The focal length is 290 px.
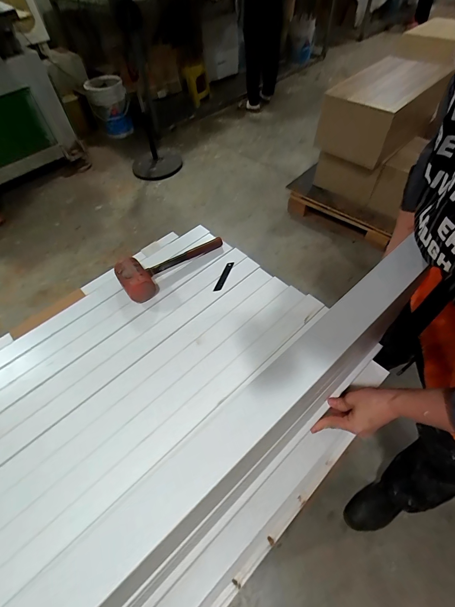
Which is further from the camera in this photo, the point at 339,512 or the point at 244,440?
the point at 339,512

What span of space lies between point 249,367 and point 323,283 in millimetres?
1063

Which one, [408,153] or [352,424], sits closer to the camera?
[352,424]

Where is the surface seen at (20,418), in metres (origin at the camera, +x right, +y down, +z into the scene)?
(-0.390, 0.216, 0.554)

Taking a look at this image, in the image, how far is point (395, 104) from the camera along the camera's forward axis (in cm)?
125.5

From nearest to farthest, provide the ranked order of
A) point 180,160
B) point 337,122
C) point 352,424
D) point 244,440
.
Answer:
point 244,440 < point 352,424 < point 337,122 < point 180,160

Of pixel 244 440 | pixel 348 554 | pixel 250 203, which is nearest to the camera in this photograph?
pixel 244 440

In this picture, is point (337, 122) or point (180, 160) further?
point (180, 160)

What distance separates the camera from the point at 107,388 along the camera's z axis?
1.898 ft

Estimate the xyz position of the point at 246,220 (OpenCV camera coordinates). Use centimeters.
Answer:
(11.6, -50.1, 177.7)

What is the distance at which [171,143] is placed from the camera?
93.82 inches

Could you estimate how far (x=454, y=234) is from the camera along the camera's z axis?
11.30 inches

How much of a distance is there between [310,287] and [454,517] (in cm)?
100.6

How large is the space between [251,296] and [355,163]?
4.147 feet

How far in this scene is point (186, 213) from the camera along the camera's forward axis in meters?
1.869

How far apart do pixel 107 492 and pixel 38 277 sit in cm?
159.7

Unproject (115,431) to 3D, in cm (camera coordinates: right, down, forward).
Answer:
(-20.3, 23.2, 53.4)

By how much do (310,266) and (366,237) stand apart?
319 mm

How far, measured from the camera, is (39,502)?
48.0cm

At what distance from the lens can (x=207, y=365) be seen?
0.596 metres

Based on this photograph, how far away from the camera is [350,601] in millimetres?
813

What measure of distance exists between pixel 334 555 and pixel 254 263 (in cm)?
90.0

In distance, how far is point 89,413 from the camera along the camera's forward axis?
552 millimetres
